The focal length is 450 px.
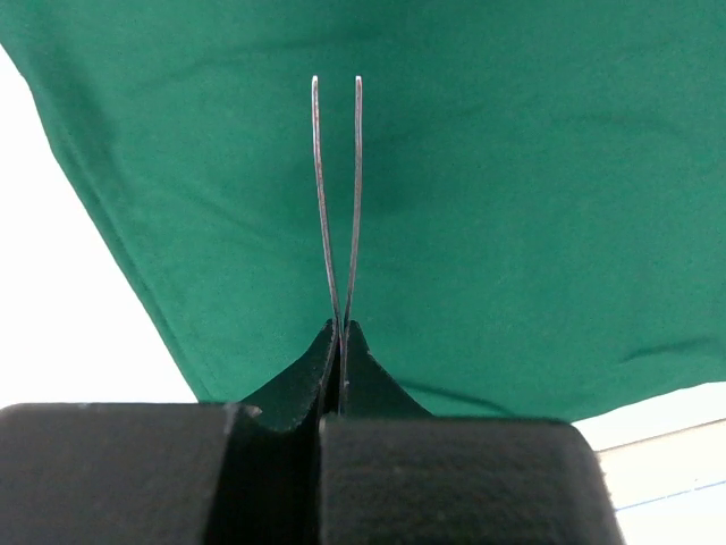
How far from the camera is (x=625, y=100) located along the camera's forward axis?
187mm

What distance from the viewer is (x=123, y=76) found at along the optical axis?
15.7cm

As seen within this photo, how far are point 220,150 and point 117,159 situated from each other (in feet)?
0.130

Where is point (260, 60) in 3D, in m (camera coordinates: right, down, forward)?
(-0.037, -0.078, 0.160)

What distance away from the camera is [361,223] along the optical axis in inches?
7.80

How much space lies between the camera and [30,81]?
0.153 metres

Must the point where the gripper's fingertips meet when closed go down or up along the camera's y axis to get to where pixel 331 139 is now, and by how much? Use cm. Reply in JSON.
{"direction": "up", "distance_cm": 7.2}

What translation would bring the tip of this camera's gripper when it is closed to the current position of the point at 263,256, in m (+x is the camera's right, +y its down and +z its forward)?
(-0.038, -0.026, 0.050)

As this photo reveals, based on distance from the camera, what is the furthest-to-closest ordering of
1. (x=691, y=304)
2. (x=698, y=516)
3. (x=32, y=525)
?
1. (x=698, y=516)
2. (x=691, y=304)
3. (x=32, y=525)

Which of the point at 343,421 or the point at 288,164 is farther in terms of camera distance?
the point at 288,164

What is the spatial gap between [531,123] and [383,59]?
0.225 ft

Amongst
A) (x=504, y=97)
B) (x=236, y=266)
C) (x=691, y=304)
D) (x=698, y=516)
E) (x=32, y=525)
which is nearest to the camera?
(x=32, y=525)

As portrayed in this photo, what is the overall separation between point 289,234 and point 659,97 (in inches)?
6.70

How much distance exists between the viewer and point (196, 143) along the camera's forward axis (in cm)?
17.2

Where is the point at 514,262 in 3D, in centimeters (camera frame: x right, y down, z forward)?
(7.6, -0.6, 22.1)

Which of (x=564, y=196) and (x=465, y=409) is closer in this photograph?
(x=564, y=196)

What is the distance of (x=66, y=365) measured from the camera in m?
0.216

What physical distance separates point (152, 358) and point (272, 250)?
0.087 m

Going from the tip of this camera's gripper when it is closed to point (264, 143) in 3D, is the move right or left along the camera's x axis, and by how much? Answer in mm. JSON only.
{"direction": "left", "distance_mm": 32}

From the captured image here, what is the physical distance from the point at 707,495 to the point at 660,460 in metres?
0.083

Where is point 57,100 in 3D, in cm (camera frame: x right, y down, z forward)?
(-10.9, -6.3, 15.8)

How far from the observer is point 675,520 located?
1.262 ft

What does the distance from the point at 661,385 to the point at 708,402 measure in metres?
0.053

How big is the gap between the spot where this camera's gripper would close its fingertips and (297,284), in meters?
0.066

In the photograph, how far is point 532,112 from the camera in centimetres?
18.4

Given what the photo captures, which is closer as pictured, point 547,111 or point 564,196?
point 547,111

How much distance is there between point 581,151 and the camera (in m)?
0.196
